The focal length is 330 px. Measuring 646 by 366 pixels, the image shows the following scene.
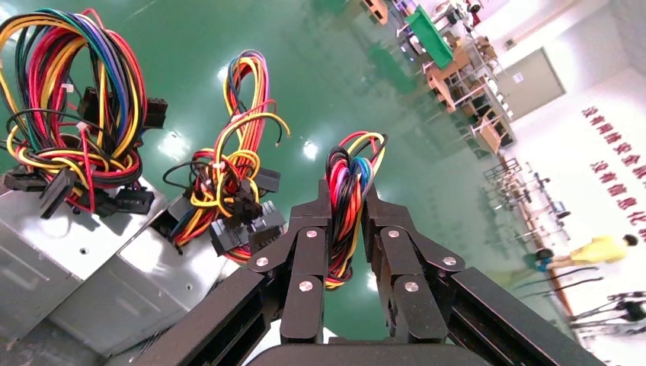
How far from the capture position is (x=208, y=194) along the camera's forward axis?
0.291 meters

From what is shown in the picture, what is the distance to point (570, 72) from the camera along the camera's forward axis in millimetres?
5800

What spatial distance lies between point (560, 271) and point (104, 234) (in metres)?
6.405

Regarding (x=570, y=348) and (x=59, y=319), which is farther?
(x=59, y=319)

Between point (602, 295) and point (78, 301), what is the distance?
617.5 centimetres

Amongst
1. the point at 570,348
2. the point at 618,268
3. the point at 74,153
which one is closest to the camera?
the point at 570,348

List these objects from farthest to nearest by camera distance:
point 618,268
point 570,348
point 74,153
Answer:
1. point 618,268
2. point 74,153
3. point 570,348

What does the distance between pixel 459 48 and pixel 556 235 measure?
3.456 metres

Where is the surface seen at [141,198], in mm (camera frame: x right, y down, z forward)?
(-153, 10, 275)

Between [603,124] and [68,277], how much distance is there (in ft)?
23.759

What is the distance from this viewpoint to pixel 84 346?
31.5 cm

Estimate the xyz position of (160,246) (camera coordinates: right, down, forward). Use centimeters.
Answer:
(-14.0, 5.1, 28.0)

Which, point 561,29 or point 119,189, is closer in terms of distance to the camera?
point 119,189

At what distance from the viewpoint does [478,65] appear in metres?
5.437

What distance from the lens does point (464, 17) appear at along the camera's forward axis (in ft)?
16.076

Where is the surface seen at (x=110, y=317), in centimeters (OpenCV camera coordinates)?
(-19.0, 11.6, 29.1)

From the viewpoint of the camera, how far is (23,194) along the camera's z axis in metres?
0.210

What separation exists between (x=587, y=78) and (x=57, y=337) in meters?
7.590

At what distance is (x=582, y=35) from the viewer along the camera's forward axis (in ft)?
17.972

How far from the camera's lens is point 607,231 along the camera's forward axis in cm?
496.1

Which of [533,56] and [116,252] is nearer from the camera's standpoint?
[116,252]

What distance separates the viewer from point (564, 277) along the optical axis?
16.736ft

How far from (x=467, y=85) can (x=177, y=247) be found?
6215 millimetres
